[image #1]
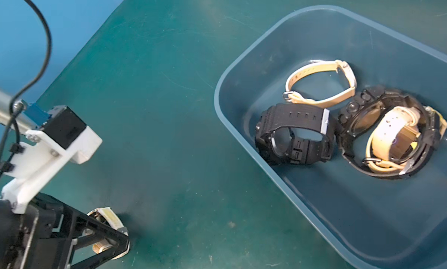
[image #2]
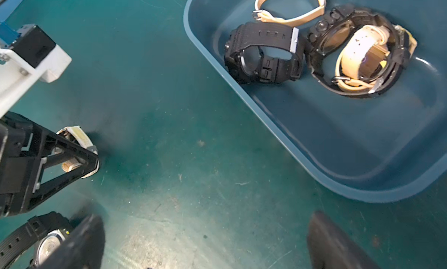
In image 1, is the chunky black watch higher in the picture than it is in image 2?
No.
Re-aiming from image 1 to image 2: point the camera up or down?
Down.
